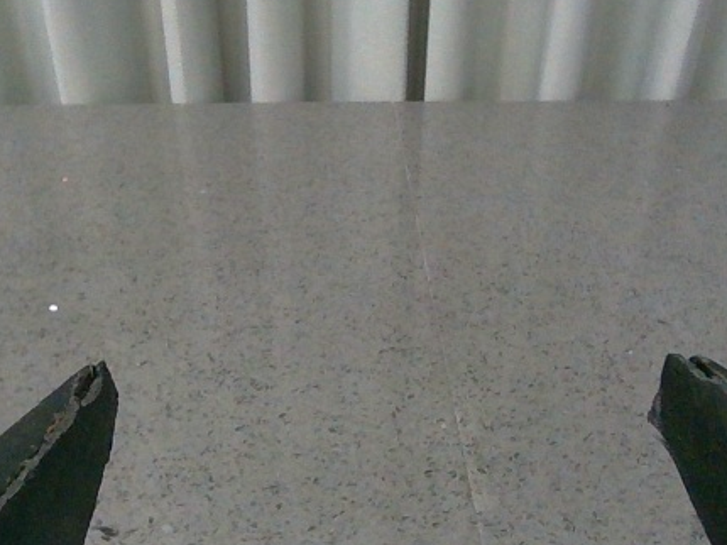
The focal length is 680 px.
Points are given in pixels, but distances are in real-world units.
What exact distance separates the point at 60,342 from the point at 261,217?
0.555 feet

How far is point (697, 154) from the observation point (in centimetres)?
58.1

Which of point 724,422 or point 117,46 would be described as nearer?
point 724,422

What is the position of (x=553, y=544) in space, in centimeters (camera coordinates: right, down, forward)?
(7.2, 10.3, 26.9)

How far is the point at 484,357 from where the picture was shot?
14.03 inches

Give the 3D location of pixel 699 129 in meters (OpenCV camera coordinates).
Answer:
(0.306, -0.132, 0.631)

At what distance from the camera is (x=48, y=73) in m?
0.671

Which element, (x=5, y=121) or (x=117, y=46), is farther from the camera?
(x=117, y=46)

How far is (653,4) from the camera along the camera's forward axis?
0.672 m

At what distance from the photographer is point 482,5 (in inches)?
25.75

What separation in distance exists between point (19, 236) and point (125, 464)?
227mm

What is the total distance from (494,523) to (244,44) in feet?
1.799

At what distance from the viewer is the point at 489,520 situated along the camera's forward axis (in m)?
0.276

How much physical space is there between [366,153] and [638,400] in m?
0.313

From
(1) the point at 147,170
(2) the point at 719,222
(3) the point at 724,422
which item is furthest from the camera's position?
(1) the point at 147,170

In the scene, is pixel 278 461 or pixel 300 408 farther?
pixel 300 408

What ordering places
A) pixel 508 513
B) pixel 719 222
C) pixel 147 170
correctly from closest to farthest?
pixel 508 513, pixel 719 222, pixel 147 170

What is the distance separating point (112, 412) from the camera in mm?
101

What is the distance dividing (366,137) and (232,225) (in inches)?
7.32

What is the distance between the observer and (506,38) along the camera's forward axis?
0.685 m

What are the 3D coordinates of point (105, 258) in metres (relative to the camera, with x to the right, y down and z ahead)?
(-0.166, -0.009, 0.422)

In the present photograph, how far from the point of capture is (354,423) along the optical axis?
1.032 feet

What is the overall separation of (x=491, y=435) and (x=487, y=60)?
48.4cm
